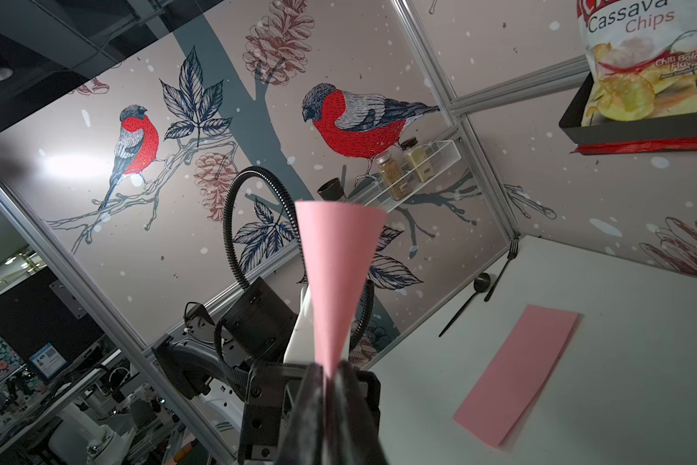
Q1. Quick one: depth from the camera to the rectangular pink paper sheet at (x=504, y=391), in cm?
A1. Roughly 58.0 cm

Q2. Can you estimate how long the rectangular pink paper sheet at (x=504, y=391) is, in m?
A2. Roughly 0.299 m

